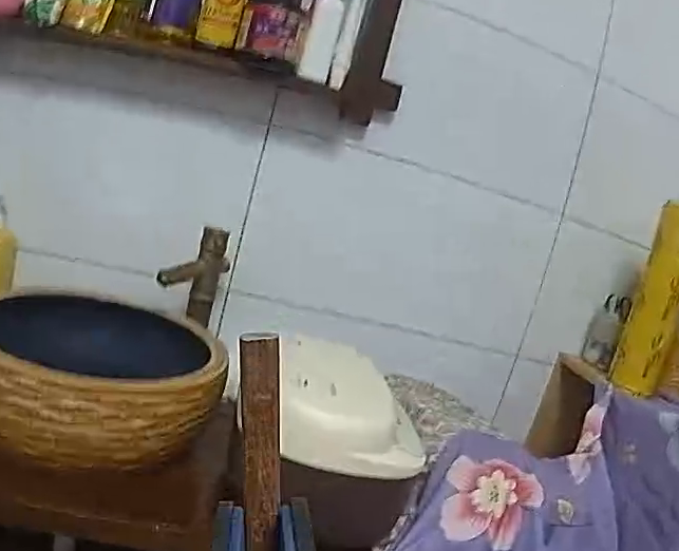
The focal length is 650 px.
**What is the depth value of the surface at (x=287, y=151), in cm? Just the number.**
110.7

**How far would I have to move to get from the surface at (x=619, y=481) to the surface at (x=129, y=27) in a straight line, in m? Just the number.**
1.106

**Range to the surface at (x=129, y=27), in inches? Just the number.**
36.6

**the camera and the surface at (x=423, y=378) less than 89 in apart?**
yep

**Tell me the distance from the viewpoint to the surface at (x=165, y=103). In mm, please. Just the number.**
1042

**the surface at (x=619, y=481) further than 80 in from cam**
nope

